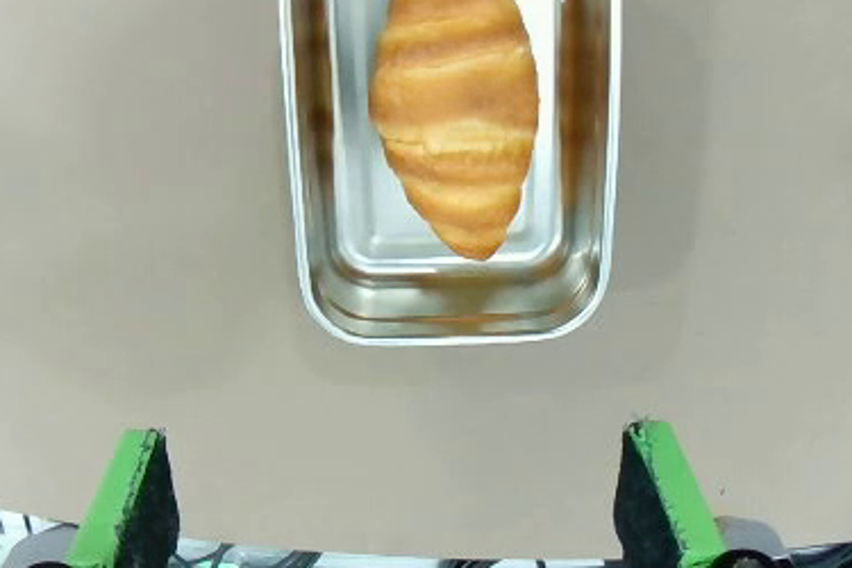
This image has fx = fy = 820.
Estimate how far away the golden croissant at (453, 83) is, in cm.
32.7
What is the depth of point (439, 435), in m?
0.423
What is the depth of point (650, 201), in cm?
37.3
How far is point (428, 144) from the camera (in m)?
0.321
